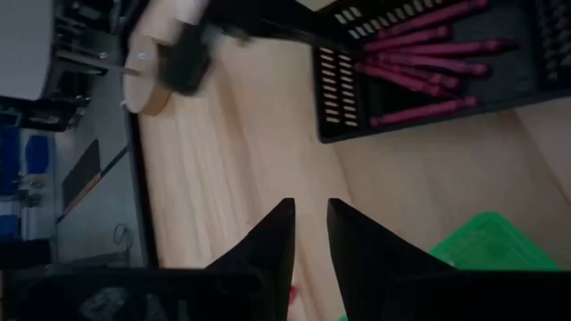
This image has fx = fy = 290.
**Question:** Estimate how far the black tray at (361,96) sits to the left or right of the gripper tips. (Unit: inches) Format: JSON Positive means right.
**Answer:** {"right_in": 2.3}

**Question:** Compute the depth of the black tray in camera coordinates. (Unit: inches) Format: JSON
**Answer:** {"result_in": 10.5}

